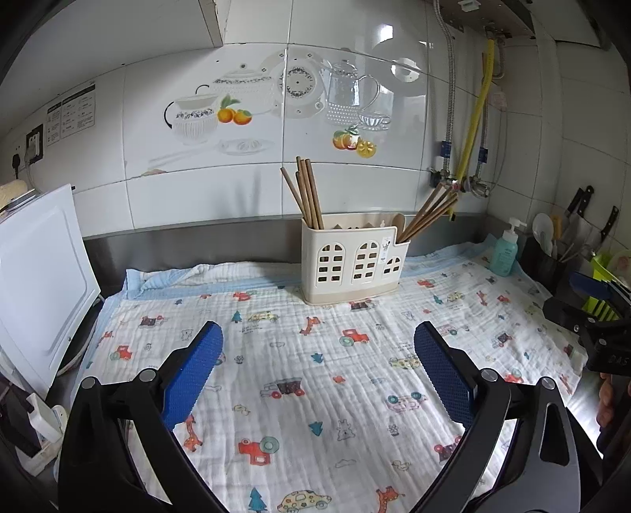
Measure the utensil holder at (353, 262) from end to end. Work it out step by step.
Actual span ≈ 15.7 cm
Endpoints: (353, 213), (356, 300)
Span in pixels = √((356 - 353)² + (300 - 213)²) = 87 px
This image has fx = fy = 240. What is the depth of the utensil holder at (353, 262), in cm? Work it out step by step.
Distance from the camera = focal length × actual span / span in pixels = 240 × 15.7 / 87 = 43.3 cm
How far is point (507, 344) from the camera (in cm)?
31.6
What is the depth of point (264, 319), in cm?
37.9
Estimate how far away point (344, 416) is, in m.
0.237
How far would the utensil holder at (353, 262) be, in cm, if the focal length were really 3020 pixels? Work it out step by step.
Distance from the camera = focal length × actual span / span in pixels = 3020 × 15.7 / 87 = 545.0 cm
